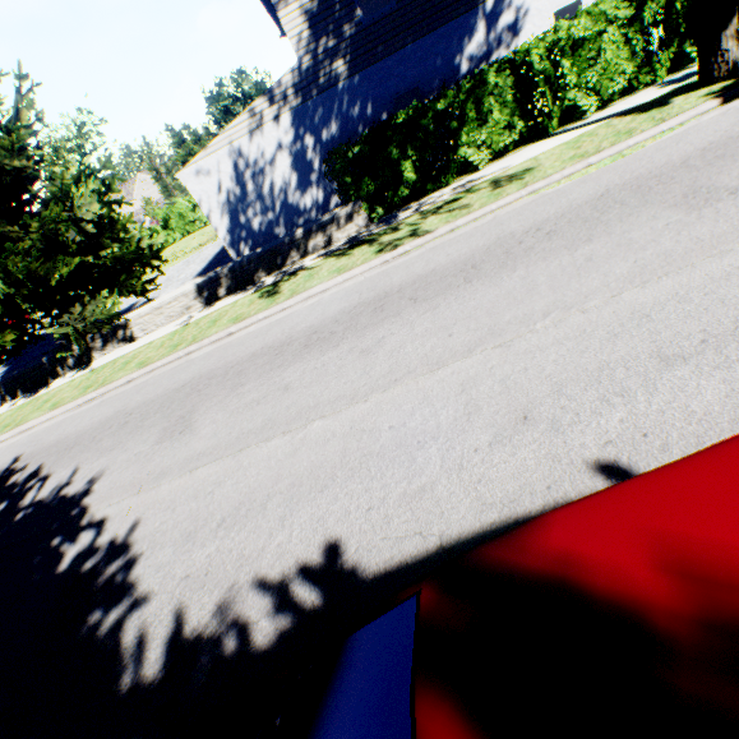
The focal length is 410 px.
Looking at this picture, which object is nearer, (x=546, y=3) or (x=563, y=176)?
(x=563, y=176)

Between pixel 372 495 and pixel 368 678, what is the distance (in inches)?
98.4

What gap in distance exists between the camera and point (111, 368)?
35.5ft

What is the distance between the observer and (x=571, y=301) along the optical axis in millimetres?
4610

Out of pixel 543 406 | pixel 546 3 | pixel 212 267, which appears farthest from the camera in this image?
pixel 212 267

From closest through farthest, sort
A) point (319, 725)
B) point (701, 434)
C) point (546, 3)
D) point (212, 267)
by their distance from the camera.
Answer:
point (319, 725) < point (701, 434) < point (546, 3) < point (212, 267)

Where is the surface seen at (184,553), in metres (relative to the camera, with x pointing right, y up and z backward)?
(-1.84, -1.82, -4.11)

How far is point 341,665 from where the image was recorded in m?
1.29

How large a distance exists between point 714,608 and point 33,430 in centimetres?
1252

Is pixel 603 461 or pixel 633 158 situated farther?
pixel 633 158

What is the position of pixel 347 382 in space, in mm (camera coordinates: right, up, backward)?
(-282, -160, -5323)

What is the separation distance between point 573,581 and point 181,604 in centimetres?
371

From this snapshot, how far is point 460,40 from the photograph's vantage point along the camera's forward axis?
1169 centimetres

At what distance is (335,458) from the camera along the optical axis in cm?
425

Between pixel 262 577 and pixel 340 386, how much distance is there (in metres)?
2.46

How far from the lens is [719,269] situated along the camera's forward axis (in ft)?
13.1

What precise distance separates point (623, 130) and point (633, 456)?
825 cm

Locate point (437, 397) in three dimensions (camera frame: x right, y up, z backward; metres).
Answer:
(0.71, -0.29, -4.31)

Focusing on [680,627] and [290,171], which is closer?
[680,627]

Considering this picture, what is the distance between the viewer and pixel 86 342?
1190 centimetres

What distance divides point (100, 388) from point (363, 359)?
299 inches

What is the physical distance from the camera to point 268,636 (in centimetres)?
304

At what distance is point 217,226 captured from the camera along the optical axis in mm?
13986
